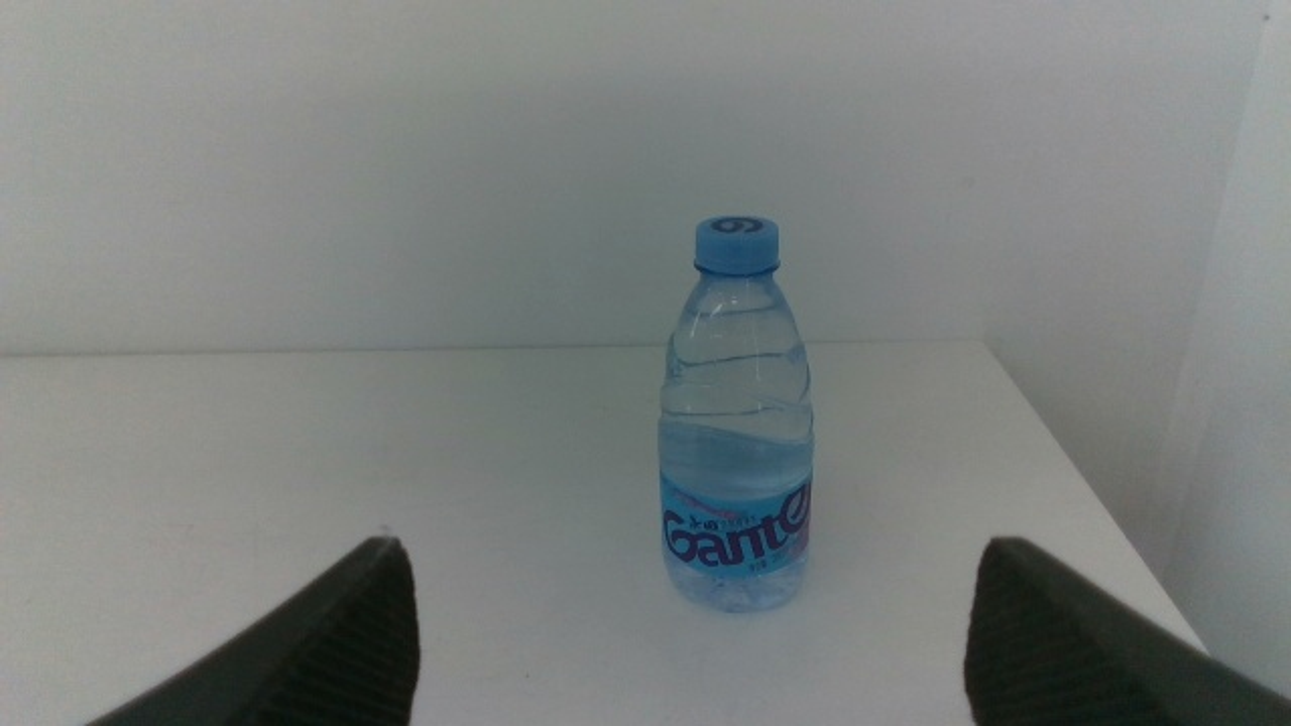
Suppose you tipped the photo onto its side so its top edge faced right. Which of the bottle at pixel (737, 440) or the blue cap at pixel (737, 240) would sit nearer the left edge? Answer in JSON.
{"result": "the bottle"}
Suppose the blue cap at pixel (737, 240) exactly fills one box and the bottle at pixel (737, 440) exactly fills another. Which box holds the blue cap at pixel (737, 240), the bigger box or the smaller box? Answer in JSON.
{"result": "the smaller box"}
